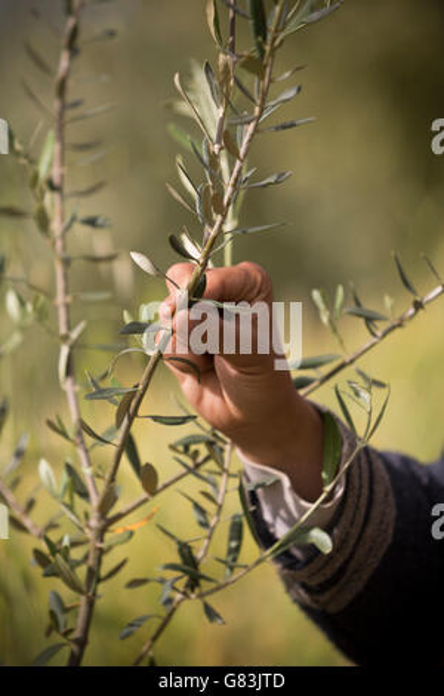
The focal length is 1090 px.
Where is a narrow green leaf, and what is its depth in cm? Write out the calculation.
Location: (330, 449)
Opposite edges: (329, 484), (330, 413)
Span in the image = √((330 - 329)² + (484 - 413)²) = 71 px
Actual span ≈ 4.9 cm
Depth = focal length · actual span / span in the image = 1090 · 4.9 / 71 = 75.2 cm
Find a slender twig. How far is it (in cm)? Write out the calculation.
Location: (197, 556)
Opposite edges: (135, 665), (230, 443)
Span in the image = √((230 - 135)² + (665 - 443)²) = 241 px
Actual span ≈ 17.4 cm
Depth = focal length · actual span / span in the image = 1090 · 17.4 / 241 = 78.7 cm
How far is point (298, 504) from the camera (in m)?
0.801
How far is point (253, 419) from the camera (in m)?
0.759
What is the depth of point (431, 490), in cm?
103.0
